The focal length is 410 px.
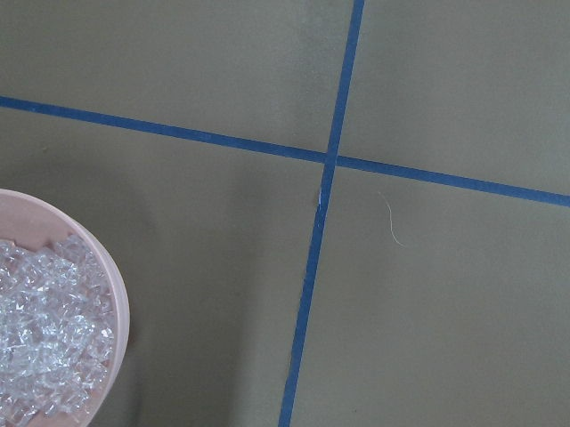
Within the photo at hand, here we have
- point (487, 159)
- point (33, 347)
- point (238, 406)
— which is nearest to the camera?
point (33, 347)

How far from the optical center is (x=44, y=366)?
1.060 ft

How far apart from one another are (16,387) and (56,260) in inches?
4.04

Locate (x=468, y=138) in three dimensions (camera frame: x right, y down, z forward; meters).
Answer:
(0.173, -0.070, 0.393)

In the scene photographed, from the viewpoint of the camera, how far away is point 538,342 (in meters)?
0.373

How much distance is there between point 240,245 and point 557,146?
12.42 inches

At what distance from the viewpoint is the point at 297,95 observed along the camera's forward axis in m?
0.397

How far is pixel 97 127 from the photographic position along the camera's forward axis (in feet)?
1.291

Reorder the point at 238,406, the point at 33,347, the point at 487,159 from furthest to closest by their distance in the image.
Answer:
1. the point at 487,159
2. the point at 238,406
3. the point at 33,347

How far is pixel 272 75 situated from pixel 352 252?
187 mm

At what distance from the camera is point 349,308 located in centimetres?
37.6

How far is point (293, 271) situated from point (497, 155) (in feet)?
0.731

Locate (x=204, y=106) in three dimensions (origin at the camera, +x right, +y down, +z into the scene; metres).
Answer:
(-0.079, -0.102, 0.396)

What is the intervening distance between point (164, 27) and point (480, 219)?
356 mm

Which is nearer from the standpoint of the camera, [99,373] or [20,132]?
[99,373]

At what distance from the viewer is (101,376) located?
1.084ft

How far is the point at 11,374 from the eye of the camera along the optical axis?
1.052ft

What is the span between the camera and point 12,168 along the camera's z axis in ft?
1.277

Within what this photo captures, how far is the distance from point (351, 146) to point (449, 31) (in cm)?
15.2

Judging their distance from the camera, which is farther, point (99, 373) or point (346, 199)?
point (346, 199)

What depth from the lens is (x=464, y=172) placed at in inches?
15.32

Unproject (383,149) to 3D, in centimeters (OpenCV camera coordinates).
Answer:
(9.3, -6.0, 39.1)

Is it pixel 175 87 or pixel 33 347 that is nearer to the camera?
pixel 33 347
